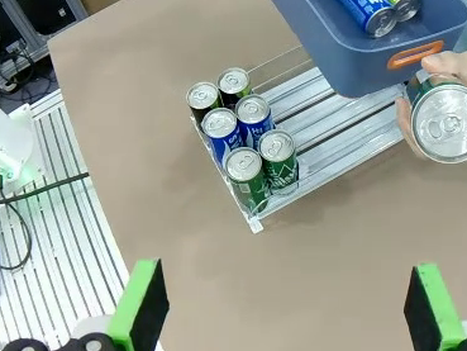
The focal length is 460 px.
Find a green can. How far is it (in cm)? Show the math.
Location: (244, 165)
Endpoints: (231, 185), (264, 176)
Size in pixels = √((264 - 231)² + (185 - 176)²) = 34 px
Physical size ≈ 4.8 cm
Depth = focal length · physical size / size in pixels = 460 · 4.8 / 34 = 64.9 cm
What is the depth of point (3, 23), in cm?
199.8
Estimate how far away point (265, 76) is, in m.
0.878
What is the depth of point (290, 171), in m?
0.671
